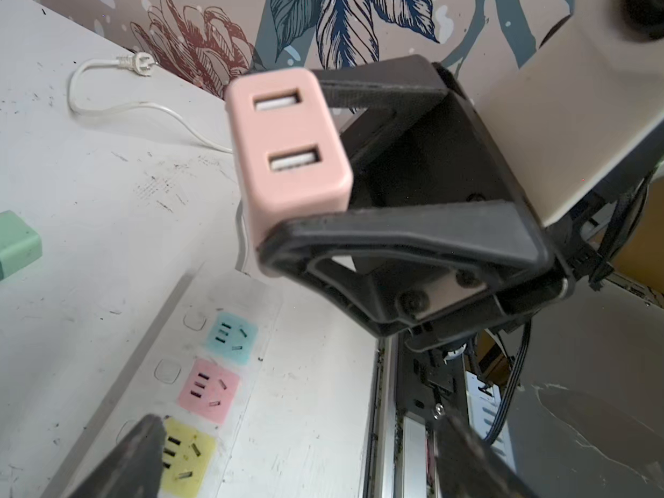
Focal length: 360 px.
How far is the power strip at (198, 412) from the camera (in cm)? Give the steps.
Real span ≈ 7.8 cm
Endpoints: (133, 375), (236, 434)
Apparent span = √((236 − 133)² + (434 − 375)²) = 119 px
Depth = focal length × real span / apparent span = 360 × 7.8 / 119 = 23.6 cm
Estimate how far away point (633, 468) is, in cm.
37.5
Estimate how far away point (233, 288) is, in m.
0.315
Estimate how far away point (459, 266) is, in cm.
10.4
